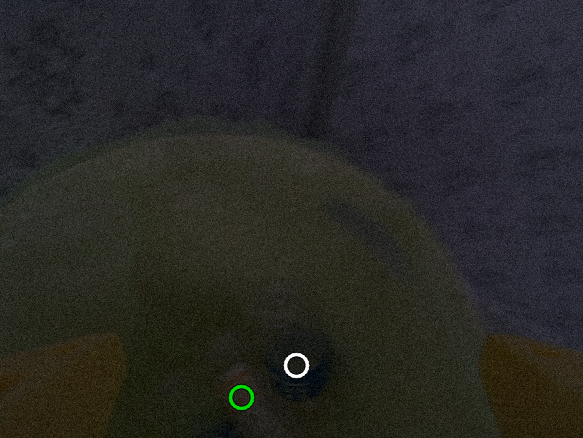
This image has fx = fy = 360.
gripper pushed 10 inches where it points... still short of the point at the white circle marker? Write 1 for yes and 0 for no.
0
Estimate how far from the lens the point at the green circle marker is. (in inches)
14.0
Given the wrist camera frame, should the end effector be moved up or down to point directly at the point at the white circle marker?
down
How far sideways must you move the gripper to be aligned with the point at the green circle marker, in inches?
left: 2.3
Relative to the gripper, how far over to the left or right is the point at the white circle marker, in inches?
left: 0.1
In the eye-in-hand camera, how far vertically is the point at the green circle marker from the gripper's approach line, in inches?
down: 9.5
